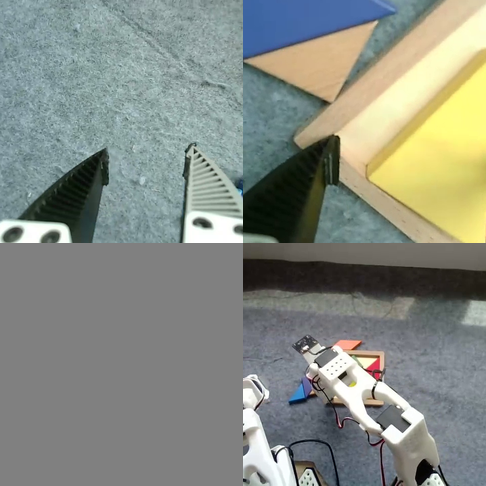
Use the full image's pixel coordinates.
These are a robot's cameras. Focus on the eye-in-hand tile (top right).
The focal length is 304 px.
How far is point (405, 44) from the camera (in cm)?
10.2
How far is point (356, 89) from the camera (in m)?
0.109
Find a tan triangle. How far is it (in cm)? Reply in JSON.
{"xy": [319, 59], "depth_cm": 10.5}
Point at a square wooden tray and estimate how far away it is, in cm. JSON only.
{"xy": [418, 52], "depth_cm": 10.3}
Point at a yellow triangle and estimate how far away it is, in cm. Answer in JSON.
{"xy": [438, 167], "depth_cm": 12.0}
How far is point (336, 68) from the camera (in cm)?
10.6
